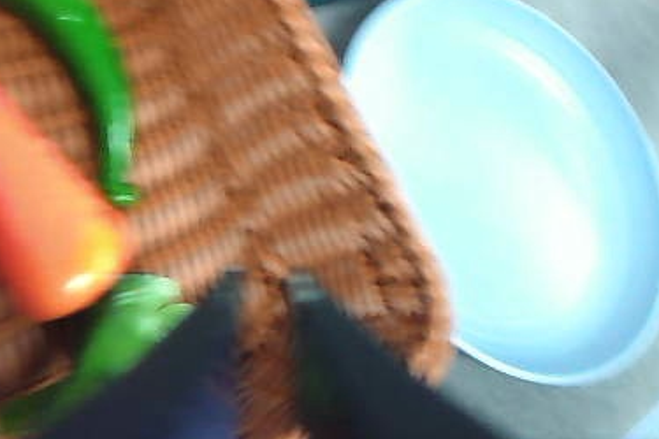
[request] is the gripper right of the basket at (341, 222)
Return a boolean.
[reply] False
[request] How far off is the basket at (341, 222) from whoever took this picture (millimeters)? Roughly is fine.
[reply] Close to 297 mm.
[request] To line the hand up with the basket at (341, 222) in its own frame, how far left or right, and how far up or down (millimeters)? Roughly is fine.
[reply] The gripper should go 28 mm right and 63 mm down.
